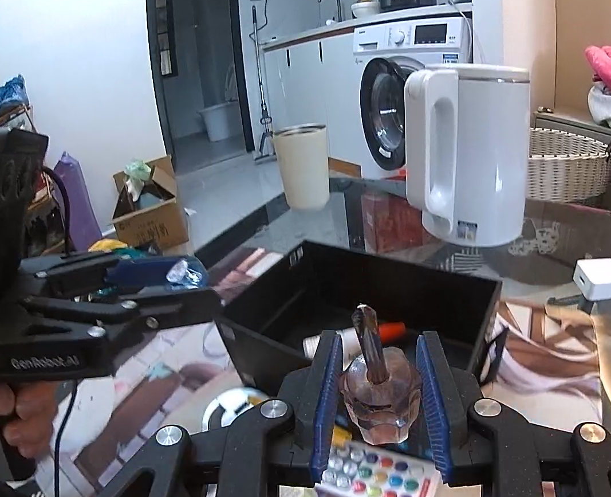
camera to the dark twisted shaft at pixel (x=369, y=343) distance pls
Estimated at 11 cm.

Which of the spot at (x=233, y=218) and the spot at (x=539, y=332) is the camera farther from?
The farther one is the spot at (x=233, y=218).

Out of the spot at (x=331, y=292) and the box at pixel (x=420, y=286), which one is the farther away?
The spot at (x=331, y=292) is more distant.

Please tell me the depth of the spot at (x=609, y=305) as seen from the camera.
I'd estimate 26 cm.

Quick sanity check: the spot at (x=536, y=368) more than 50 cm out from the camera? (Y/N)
N

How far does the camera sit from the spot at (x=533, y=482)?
Roughly 4 cm.

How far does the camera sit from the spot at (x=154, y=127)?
Roughly 163 cm.

